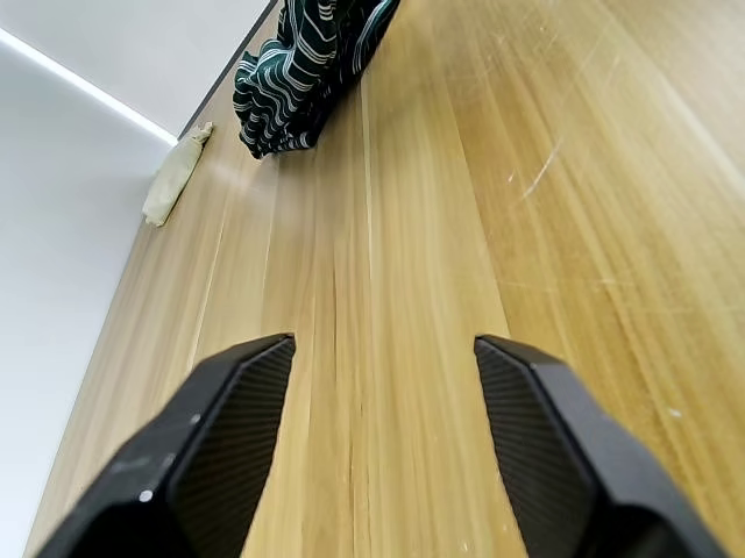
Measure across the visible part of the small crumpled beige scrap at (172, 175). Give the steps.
Physical size ≈ 21.0 cm
Endpoints: (146, 222), (199, 128)
Size in the image = √((199 - 146)² + (222 - 128)²) = 108 px
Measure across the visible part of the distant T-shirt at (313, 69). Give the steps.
Physical size ≈ 8.8 cm
Endpoints: (269, 39), (347, 92)
Size in the image = √((347 - 269)² + (92 - 39)²) = 94 px
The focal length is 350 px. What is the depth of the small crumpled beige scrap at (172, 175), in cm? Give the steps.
Distance from the camera = focal length × physical size / size in the image = 350 × 21.0 / 108 = 68.1 cm
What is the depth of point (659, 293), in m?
0.119
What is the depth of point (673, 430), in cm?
10.5
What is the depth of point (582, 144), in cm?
15.8
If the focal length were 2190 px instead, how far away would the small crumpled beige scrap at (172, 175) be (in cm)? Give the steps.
Distance from the camera = focal length × physical size / size in the image = 2190 × 21.0 / 108 = 425.8 cm
